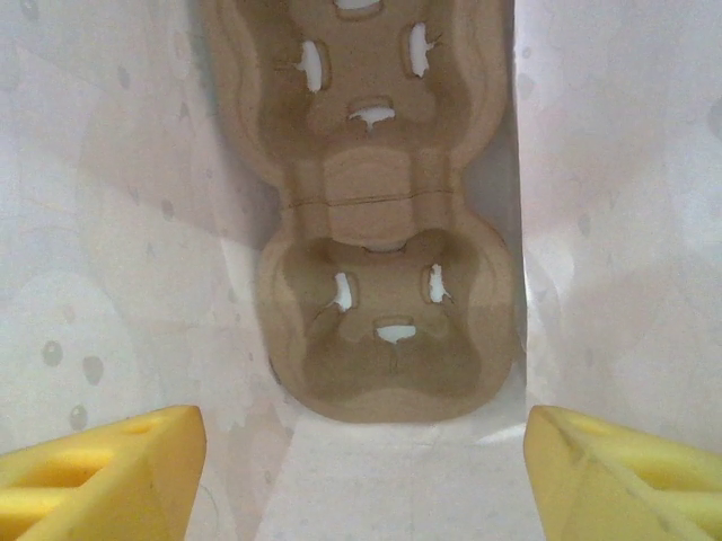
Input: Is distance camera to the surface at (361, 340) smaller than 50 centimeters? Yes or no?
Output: Yes.
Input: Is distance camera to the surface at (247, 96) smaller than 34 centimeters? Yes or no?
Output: Yes.
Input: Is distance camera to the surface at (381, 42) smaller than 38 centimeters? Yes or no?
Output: Yes.
